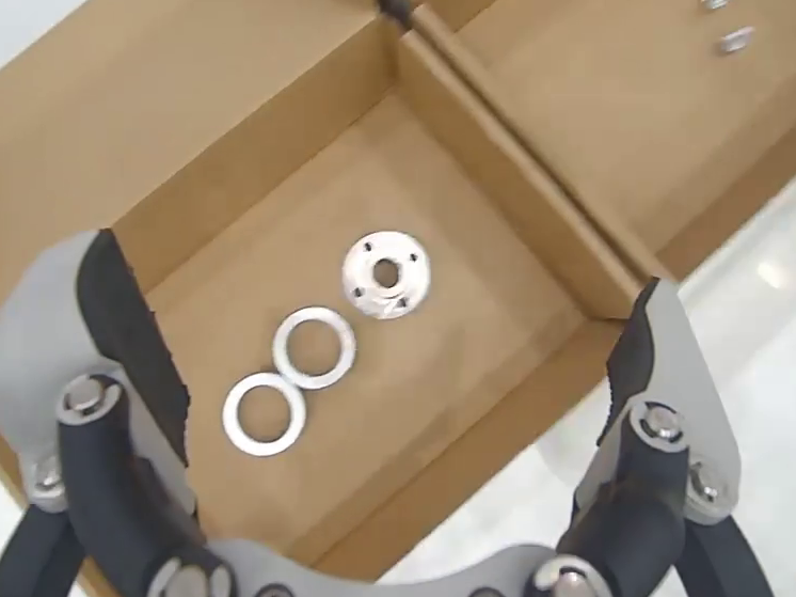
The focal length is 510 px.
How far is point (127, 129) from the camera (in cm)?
32.4
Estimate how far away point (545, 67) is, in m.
0.35
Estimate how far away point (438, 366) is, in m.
0.33
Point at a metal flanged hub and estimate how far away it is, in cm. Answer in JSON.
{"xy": [384, 272], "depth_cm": 33.1}
